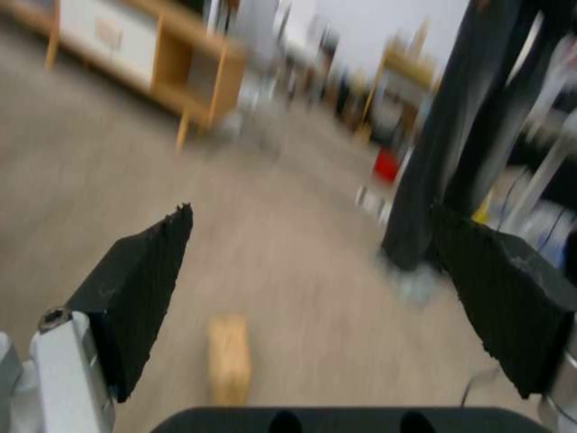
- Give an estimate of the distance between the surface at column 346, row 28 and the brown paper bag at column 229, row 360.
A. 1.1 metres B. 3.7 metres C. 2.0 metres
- B
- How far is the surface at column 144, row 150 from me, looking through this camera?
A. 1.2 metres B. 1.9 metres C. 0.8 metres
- A
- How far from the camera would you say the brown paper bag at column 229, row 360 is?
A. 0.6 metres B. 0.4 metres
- A
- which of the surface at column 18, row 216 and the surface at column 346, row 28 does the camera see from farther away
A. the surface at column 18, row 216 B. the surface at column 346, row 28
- B
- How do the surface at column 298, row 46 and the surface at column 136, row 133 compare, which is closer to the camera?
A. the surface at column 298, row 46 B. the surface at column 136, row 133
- B
